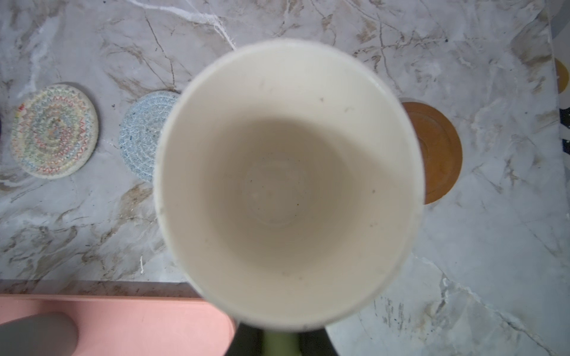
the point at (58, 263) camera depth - 0.233 metres.
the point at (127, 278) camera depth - 0.230 metres.
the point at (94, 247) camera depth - 0.233 metres.
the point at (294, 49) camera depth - 0.061 metres.
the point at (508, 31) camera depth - 0.244 metres.
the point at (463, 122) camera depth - 0.236 metres.
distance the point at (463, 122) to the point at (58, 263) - 0.501 metres.
